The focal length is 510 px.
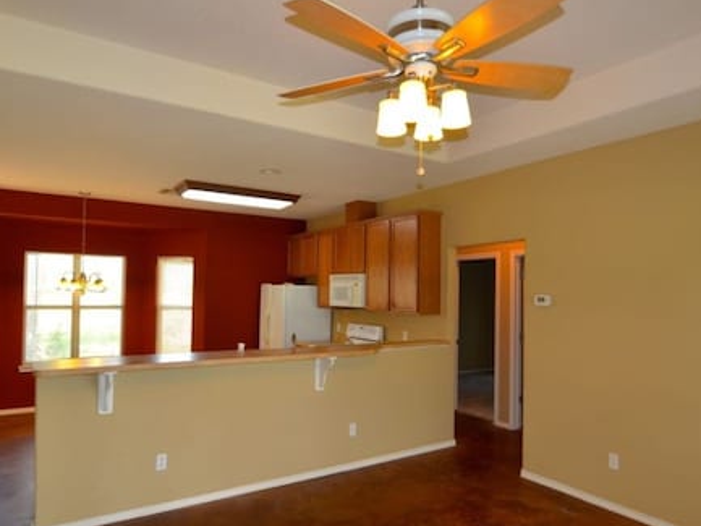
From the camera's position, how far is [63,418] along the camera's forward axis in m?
3.20

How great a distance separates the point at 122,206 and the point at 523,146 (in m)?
4.74

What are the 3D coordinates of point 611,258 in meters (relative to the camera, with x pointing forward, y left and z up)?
(3.56, -1.88, 0.03)

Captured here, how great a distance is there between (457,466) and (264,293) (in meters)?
3.58

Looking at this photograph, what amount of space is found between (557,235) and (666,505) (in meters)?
2.02

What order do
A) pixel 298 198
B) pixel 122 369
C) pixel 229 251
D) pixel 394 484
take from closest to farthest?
pixel 122 369, pixel 394 484, pixel 298 198, pixel 229 251

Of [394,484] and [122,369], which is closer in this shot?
[122,369]

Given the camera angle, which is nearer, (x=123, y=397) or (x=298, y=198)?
(x=123, y=397)

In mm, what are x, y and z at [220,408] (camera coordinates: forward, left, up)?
(3725, 946, -1075)

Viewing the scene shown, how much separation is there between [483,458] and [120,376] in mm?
3158

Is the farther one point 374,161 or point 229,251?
point 229,251

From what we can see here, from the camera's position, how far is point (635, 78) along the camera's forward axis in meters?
2.92

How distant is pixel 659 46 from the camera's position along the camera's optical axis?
108 inches

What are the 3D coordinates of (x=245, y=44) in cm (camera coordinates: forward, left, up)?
(287, 57, 119)

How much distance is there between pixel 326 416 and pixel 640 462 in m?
2.35

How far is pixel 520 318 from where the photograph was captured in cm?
578

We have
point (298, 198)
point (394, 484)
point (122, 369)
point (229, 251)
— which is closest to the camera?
point (122, 369)

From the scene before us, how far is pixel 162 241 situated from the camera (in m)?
7.28

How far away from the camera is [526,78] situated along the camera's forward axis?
2.00 m

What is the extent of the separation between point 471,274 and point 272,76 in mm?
6959

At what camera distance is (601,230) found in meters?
3.63

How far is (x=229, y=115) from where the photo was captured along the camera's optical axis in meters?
3.24

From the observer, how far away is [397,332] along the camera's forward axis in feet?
18.8
